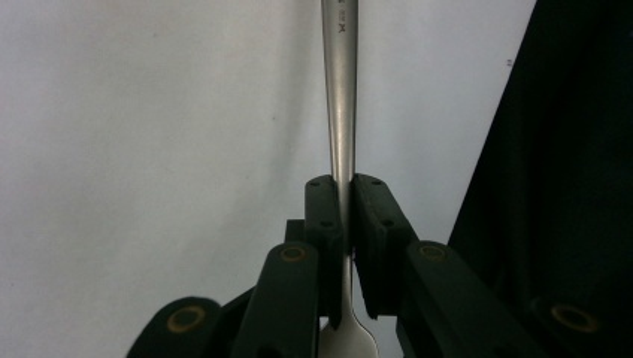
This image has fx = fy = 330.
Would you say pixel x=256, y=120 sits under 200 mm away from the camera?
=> Yes.
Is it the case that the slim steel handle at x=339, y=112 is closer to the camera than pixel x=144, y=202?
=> Yes.
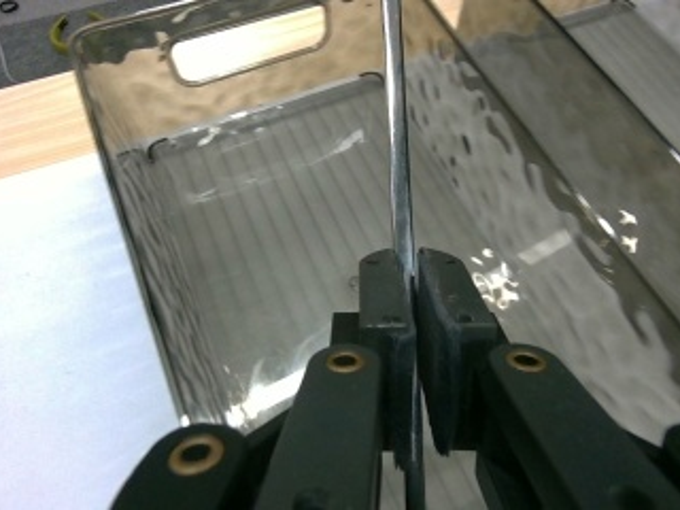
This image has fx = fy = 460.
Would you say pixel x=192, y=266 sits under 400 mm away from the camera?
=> Yes.
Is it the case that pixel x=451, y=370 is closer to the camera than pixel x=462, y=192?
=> Yes.
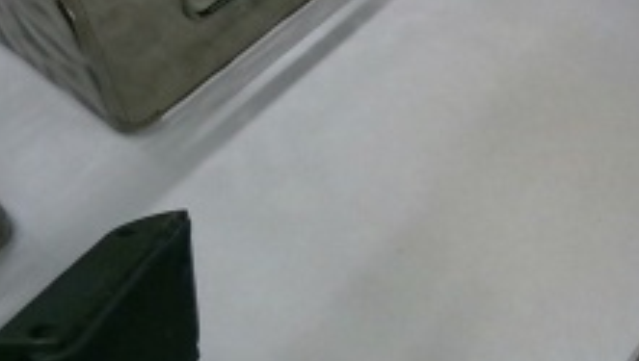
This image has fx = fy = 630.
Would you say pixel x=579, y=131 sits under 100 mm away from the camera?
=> No.
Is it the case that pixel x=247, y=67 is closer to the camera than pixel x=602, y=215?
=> No.
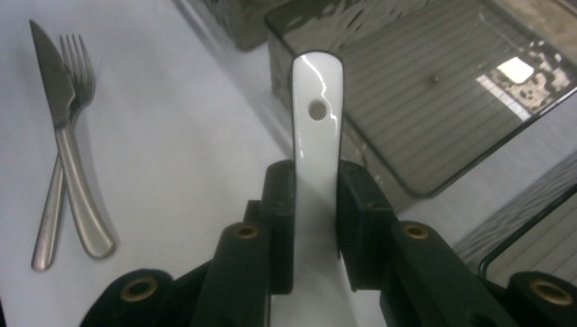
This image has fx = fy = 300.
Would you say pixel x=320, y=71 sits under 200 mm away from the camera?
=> Yes.
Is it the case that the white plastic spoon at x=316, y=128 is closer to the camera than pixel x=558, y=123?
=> Yes.
